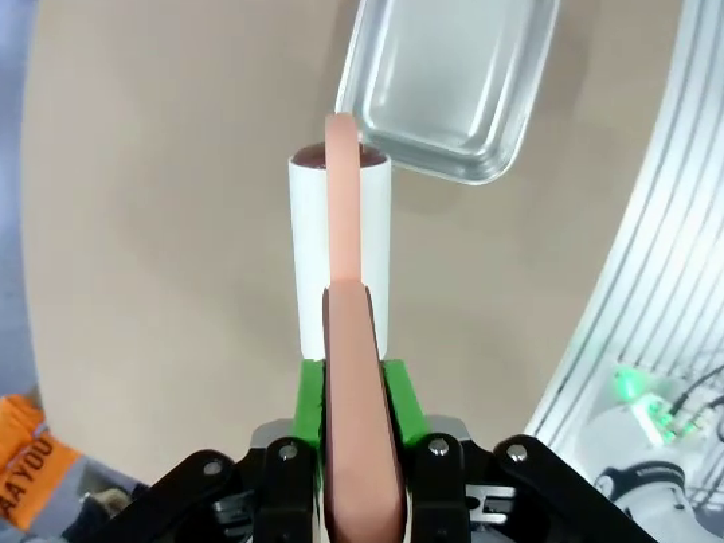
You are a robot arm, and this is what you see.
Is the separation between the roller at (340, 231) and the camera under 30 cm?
Yep
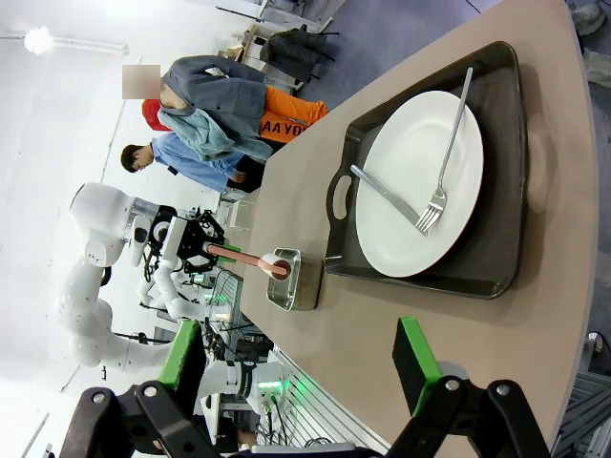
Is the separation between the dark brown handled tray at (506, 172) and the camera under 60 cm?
Yep
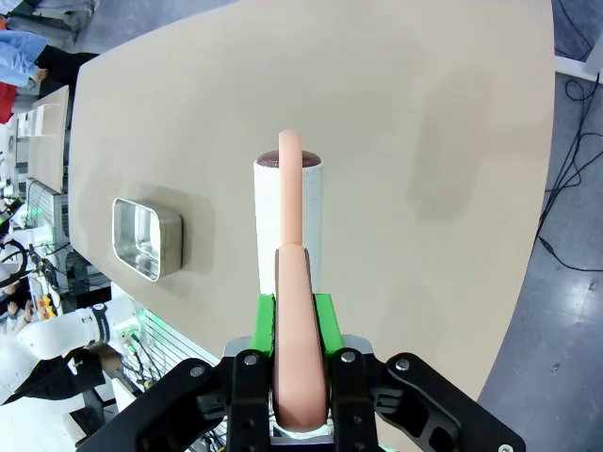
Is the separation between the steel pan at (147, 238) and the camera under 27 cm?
Nope
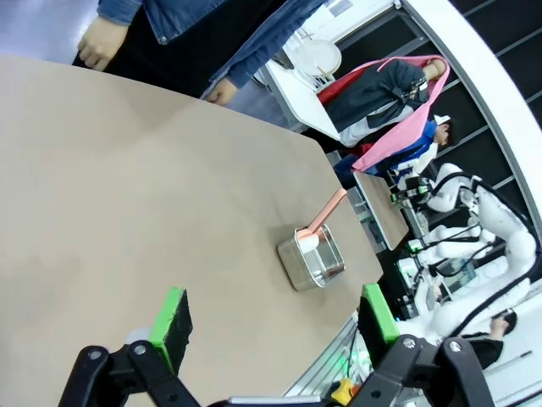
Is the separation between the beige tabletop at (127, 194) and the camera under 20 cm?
Nope
